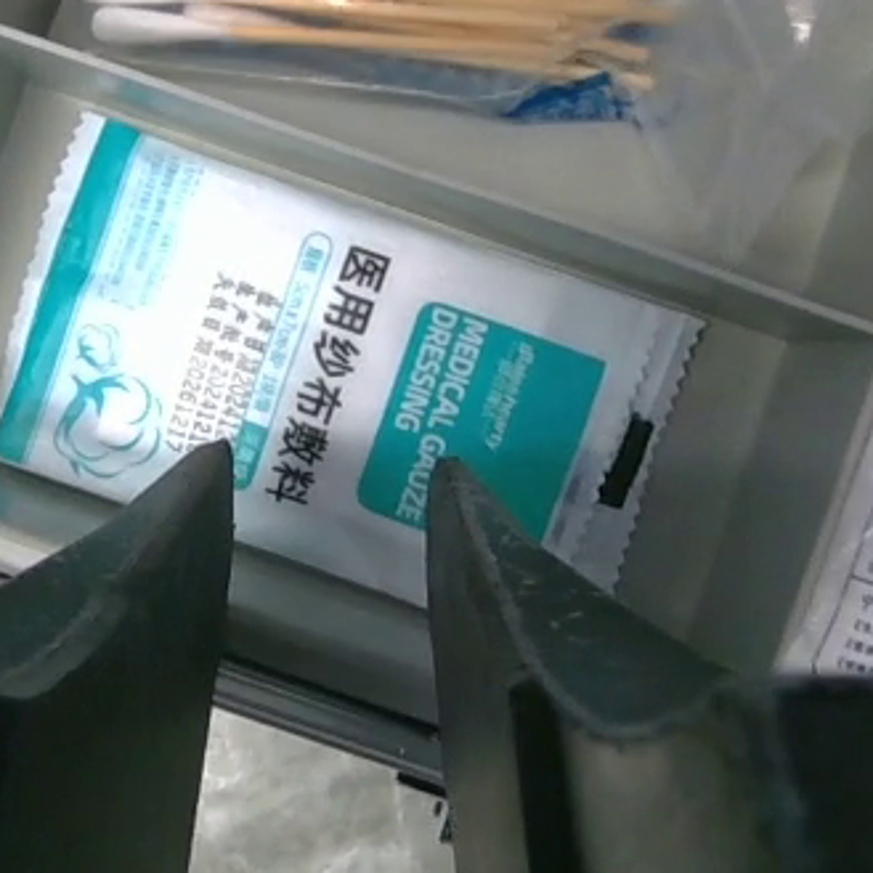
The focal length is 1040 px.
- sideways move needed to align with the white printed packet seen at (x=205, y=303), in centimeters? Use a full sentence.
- To be in line with the white printed packet seen at (x=205, y=303), the fingertips should slide 2.1 centimeters left.
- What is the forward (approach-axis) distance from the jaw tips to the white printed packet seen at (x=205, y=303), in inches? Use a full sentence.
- The approach depth from the fingertips to the white printed packet seen at (x=205, y=303) is about 1.2 inches.
